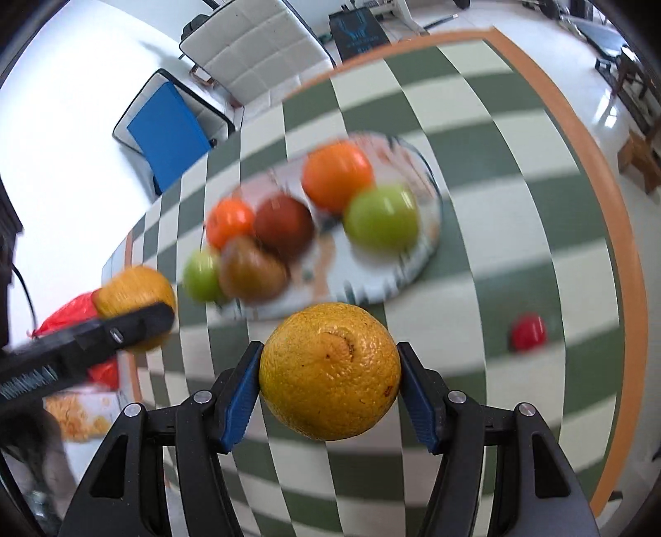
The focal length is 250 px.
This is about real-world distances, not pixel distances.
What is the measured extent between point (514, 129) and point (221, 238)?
0.327 metres

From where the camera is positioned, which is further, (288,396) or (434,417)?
(288,396)

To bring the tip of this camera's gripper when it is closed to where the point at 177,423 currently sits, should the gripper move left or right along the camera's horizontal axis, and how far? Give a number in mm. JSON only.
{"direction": "left", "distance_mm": 46}

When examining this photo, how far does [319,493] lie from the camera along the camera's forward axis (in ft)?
0.731

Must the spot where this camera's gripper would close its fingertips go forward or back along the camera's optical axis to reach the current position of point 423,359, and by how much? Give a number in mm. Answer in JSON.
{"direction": "forward", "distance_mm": 69}

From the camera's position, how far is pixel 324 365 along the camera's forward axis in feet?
0.277

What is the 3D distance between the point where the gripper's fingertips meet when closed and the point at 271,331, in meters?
0.155

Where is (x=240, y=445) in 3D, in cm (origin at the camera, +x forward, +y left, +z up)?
(27.8, 11.9, -22.3)

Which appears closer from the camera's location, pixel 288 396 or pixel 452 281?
pixel 288 396

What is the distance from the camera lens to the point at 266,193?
275 millimetres

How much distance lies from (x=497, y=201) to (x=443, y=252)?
72mm

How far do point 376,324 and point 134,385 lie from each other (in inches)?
25.18

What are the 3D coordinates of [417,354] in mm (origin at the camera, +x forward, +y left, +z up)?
(201, -76, -62)

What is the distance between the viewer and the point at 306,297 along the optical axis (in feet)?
0.762

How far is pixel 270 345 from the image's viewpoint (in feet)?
0.327

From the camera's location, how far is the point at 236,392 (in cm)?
7.8

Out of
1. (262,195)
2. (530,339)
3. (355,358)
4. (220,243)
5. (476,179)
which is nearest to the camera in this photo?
(355,358)

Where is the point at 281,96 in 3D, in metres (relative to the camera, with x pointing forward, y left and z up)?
(0.740, 0.171, 0.670)

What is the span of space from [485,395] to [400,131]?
265 millimetres

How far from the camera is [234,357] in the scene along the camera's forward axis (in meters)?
0.291

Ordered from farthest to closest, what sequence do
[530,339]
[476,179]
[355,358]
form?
[476,179] > [530,339] > [355,358]

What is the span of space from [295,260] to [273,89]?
0.898 m

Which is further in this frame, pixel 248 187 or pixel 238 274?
pixel 248 187

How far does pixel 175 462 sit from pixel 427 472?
0.495 metres

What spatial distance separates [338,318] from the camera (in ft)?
0.311

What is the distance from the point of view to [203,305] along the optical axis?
32.6 cm

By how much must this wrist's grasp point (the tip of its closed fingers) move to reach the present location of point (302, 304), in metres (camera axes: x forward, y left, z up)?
(0.097, 0.025, 0.015)
